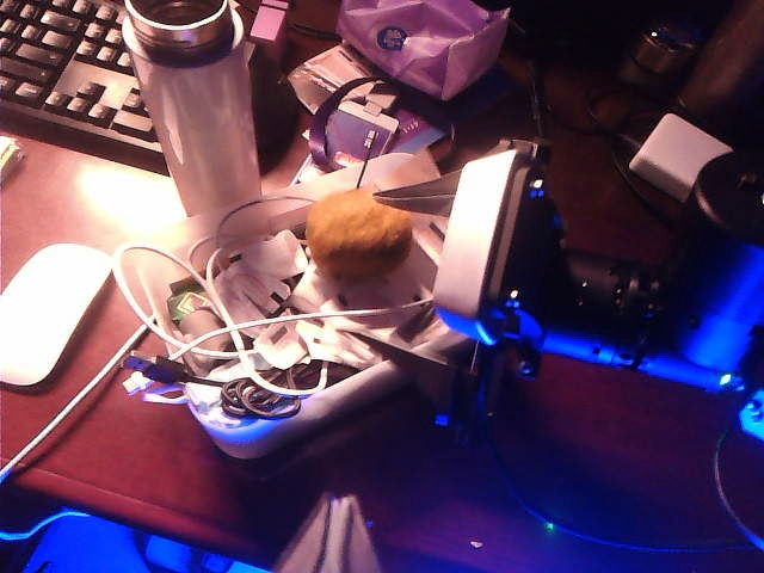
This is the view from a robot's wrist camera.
| axial distance tip to the white mouse at x=49, y=295 (centimeters) | 27.9 |
| L/R of the white mouse at x=49, y=295 w.r.t. gripper | left |
